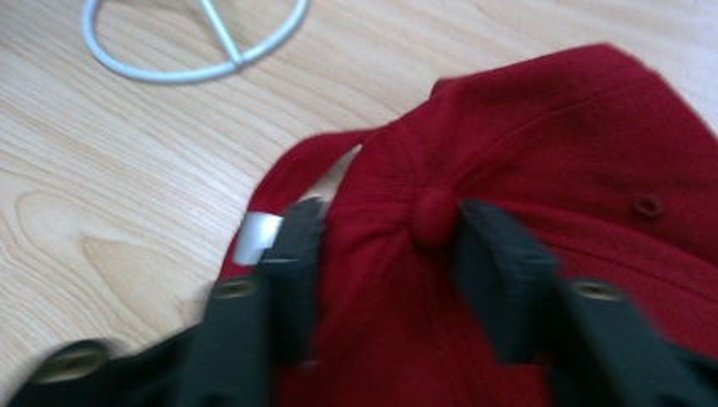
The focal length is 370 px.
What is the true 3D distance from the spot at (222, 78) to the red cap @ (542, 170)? ~0.166 m
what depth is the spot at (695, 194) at ~0.109 m
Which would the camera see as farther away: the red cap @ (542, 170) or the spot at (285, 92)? The spot at (285, 92)
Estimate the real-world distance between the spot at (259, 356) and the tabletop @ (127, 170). ~0.160 m
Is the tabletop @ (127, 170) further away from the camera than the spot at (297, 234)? Yes
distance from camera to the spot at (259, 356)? ~0.051 m
